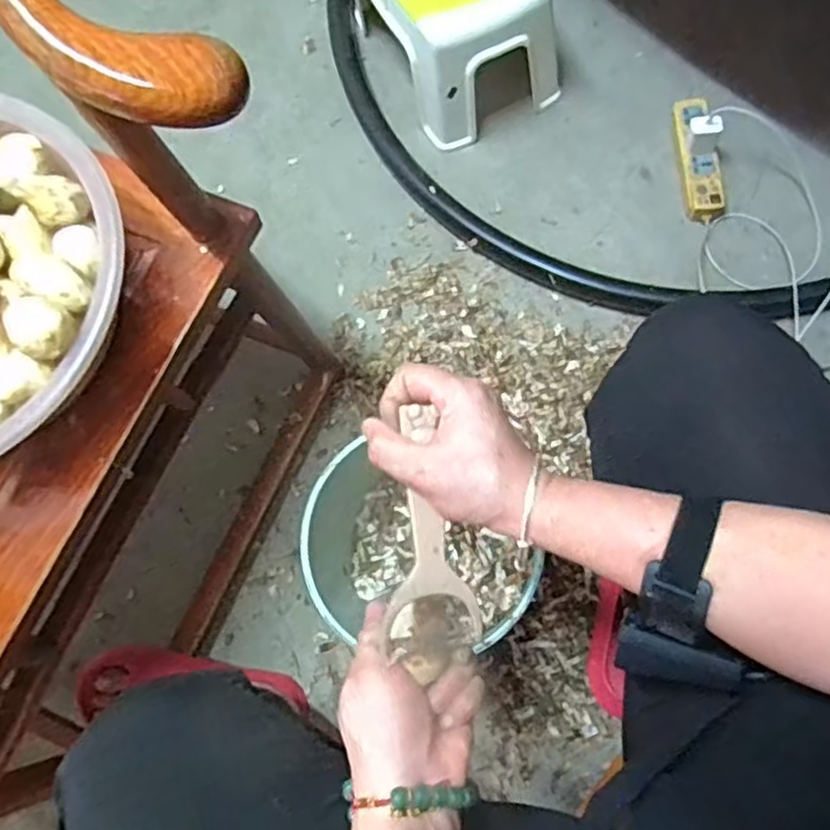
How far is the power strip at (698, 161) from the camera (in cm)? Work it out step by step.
Edge pixels: (694, 98), (709, 222)
Actual size ≈ 18.9 cm
Size in the image = sqrt((709 - 694)^2 + (222 - 98)^2) = 125 px
Focal length ≈ 690 px
Distance from the camera = focal length * actual size / size in the image = 690 * 18.9 / 125 = 104.3 cm
